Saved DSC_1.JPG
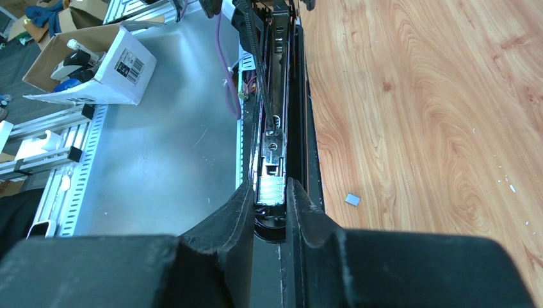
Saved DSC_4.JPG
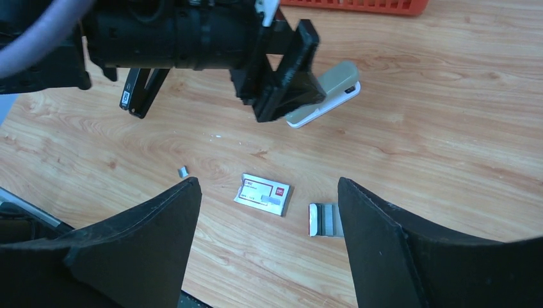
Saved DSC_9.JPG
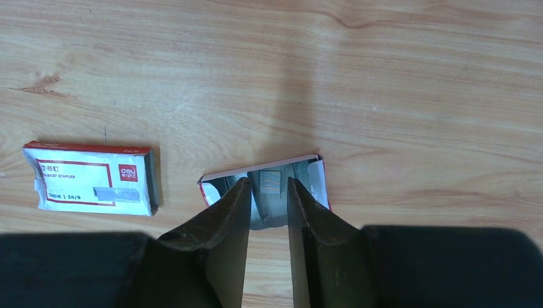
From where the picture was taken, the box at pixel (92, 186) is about 0.153 metres away.
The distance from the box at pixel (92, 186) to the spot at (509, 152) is 0.233 metres.
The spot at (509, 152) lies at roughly 0.150 metres from the camera.
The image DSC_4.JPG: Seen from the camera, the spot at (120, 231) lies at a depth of 0.078 metres.
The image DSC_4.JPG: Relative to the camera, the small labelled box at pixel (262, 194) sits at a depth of 0.350 metres.
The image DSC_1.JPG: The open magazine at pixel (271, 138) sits 0.158 metres from the camera.
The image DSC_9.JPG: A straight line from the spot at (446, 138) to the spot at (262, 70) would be 0.106 metres long.
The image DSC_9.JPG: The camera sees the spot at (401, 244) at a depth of 0.033 metres.
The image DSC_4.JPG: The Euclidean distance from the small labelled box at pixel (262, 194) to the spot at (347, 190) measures 0.230 metres.
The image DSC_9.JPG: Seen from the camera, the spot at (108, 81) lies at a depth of 0.143 metres.
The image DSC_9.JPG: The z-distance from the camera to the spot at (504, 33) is 0.129 metres.
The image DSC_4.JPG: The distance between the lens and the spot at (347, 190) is 0.127 metres.
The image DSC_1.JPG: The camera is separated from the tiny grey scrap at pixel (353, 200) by 0.362 metres.
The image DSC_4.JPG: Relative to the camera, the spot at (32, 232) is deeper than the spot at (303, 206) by 0.100 metres.
